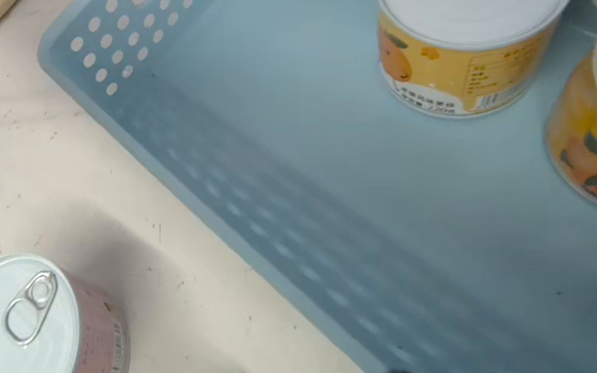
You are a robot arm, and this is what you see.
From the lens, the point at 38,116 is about 0.33 metres away.
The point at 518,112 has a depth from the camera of 0.31 metres.
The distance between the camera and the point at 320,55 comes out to 0.33 metres.
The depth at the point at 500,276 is 0.28 metres.
